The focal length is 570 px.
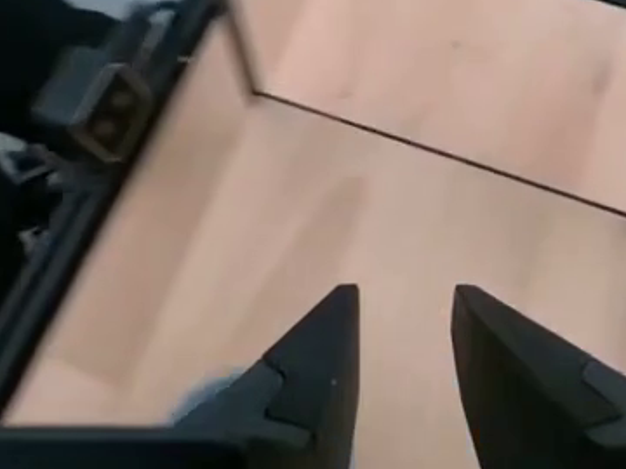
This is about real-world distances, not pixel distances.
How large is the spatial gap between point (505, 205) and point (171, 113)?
0.653 ft

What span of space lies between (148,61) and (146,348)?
0.176 m

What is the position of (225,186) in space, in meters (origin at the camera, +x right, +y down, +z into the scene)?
(-0.041, -0.023, 0.269)

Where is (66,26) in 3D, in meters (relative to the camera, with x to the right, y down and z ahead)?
(-0.242, -0.205, 0.562)

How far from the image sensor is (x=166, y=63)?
33.7cm

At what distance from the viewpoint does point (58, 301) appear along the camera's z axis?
1.016ft

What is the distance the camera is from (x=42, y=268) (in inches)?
12.20

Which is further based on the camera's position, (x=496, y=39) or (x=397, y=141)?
(x=496, y=39)

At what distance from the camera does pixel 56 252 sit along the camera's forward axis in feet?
1.022

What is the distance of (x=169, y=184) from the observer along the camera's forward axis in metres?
0.324

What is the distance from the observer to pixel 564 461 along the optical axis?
0.059 metres

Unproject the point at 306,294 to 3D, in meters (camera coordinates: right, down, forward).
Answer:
(-0.002, 0.027, 0.255)

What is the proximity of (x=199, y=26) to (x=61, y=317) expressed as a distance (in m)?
0.187

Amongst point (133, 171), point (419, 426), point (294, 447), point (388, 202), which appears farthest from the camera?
point (133, 171)

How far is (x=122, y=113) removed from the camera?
30.0 centimetres

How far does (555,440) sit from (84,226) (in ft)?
0.970

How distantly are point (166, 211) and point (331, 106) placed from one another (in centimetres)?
11.1

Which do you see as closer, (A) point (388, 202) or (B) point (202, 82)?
(A) point (388, 202)

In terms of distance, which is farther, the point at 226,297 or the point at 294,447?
the point at 226,297

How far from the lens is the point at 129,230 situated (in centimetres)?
31.9

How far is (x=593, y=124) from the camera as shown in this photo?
1.032 feet

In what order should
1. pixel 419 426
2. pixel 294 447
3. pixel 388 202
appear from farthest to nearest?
1. pixel 388 202
2. pixel 419 426
3. pixel 294 447
